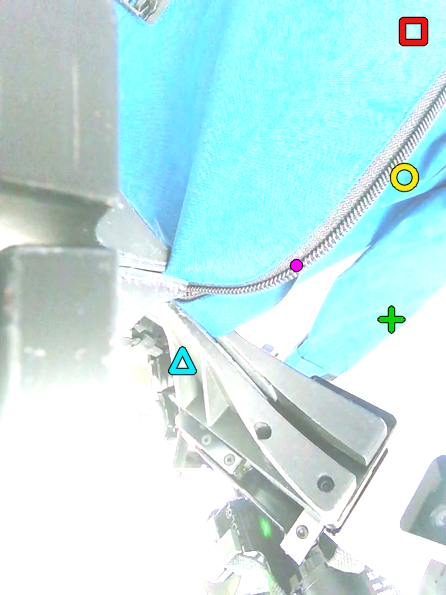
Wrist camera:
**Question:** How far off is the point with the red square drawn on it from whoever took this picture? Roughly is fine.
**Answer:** roughly 11 centimetres

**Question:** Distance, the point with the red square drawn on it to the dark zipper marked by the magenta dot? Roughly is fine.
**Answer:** roughly 8 centimetres

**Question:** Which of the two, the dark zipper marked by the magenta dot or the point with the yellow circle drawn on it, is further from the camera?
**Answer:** the point with the yellow circle drawn on it

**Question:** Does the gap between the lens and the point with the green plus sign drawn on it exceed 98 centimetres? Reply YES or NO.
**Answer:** NO

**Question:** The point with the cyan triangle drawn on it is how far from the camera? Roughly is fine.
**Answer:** roughly 20 centimetres

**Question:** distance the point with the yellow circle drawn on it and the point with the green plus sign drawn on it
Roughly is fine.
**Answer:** roughly 24 centimetres

